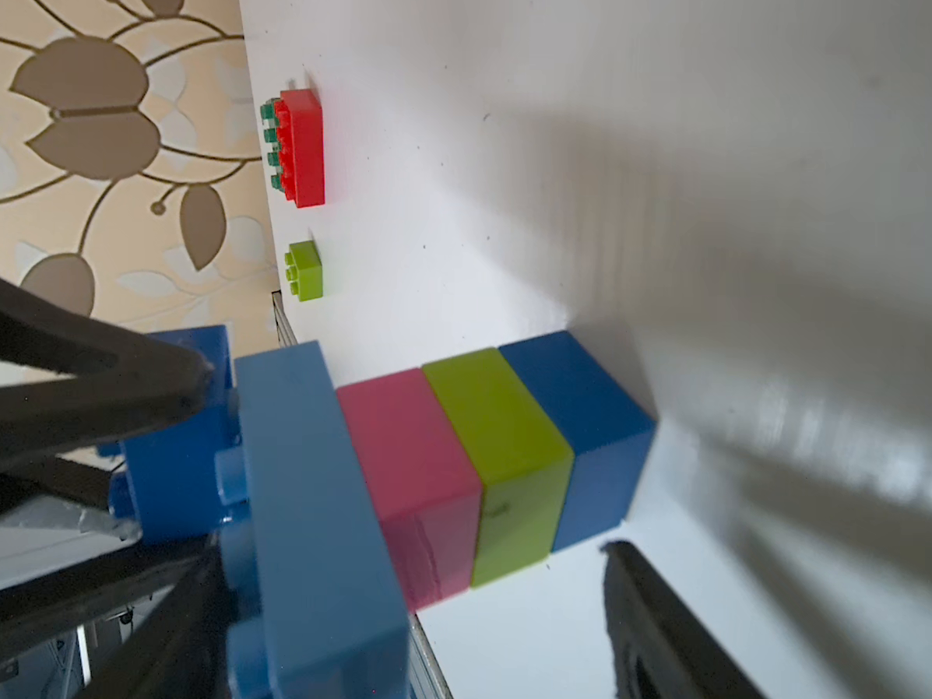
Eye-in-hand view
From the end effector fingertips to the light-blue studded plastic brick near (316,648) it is 0.03m.
